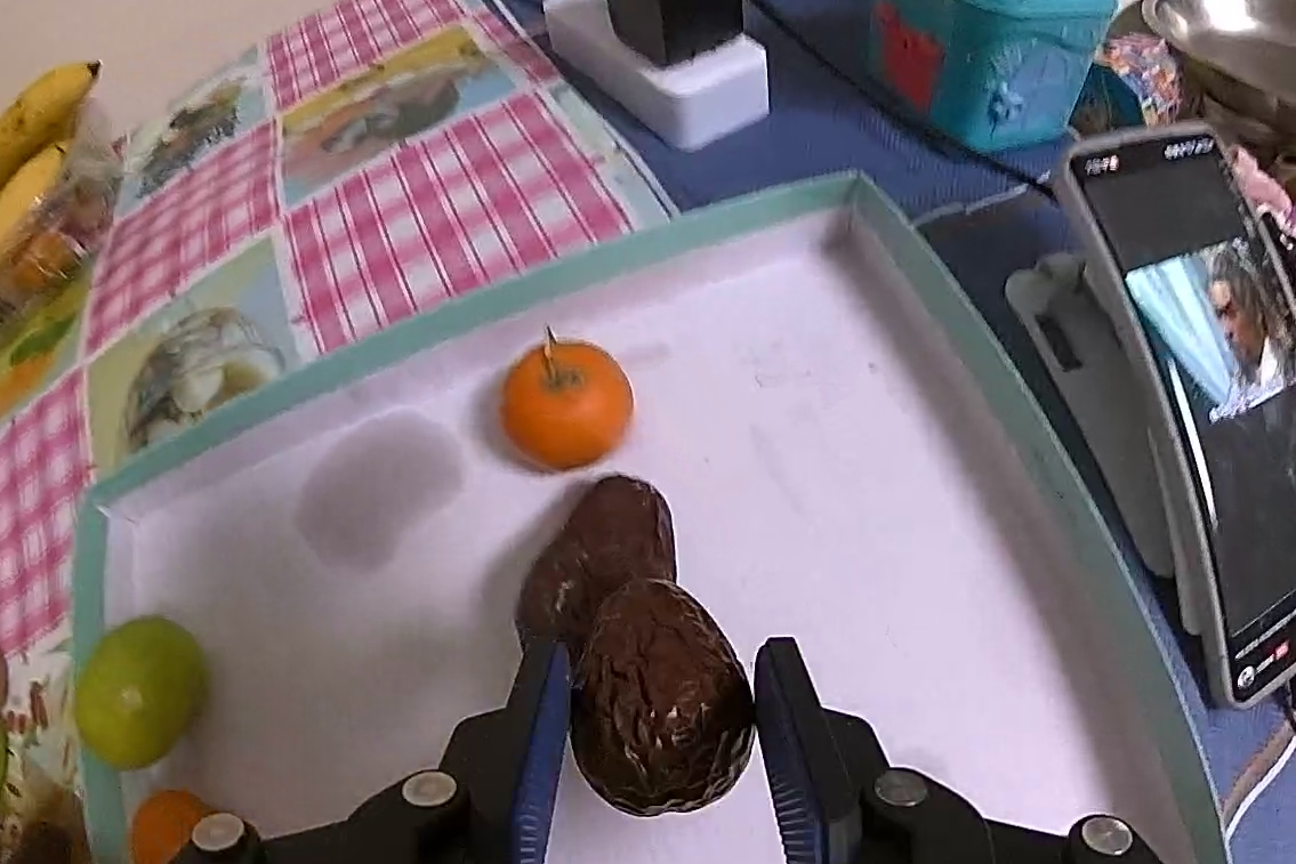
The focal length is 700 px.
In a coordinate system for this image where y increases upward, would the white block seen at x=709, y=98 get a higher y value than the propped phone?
Yes
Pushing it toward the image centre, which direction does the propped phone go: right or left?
Left
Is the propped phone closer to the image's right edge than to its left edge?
Yes
